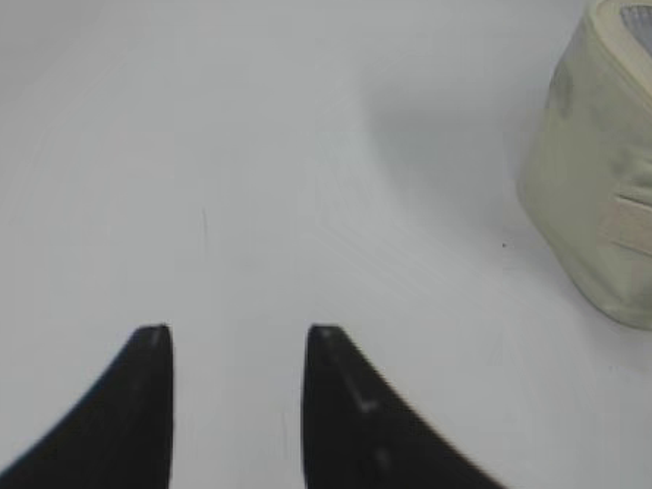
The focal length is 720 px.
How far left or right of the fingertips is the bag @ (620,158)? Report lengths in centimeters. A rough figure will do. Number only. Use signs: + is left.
-20
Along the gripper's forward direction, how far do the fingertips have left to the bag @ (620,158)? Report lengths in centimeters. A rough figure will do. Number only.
25
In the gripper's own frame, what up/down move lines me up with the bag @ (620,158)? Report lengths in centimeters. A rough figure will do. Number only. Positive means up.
-5
